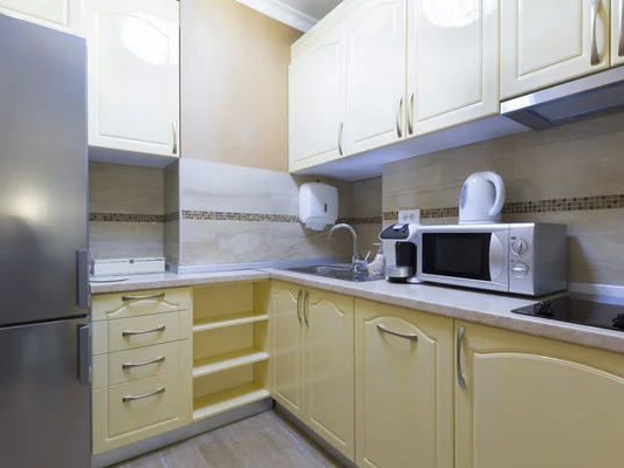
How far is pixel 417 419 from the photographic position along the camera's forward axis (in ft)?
3.79

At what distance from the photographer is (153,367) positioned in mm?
1589

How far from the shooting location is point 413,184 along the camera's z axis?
1.90 m

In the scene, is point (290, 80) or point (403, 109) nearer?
point (403, 109)

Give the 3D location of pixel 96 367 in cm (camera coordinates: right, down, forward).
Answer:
(-98, 61, 144)

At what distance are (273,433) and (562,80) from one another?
6.64 ft

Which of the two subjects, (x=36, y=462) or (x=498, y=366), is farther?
(x=36, y=462)

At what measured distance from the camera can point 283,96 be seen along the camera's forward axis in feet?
7.60

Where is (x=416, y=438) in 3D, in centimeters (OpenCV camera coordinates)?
(37, 72, 116)

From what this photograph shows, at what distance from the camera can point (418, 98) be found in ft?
4.83

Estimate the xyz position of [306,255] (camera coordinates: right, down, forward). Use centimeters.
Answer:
(-5, 16, 244)

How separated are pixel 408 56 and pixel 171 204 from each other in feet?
5.09

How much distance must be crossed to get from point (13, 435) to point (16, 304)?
468 mm

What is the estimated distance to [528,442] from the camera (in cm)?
89

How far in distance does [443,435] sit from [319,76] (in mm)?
1944

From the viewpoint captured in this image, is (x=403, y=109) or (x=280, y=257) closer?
(x=403, y=109)

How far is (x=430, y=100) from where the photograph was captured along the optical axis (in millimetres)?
1428

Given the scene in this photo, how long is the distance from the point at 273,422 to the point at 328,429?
50 centimetres

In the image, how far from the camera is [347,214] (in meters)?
2.64

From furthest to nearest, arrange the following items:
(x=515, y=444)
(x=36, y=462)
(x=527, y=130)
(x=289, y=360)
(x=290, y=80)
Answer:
(x=290, y=80), (x=289, y=360), (x=527, y=130), (x=36, y=462), (x=515, y=444)

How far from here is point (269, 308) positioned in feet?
6.58

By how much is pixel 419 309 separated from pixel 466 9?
117cm

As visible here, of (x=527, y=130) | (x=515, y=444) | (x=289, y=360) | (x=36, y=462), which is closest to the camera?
(x=515, y=444)
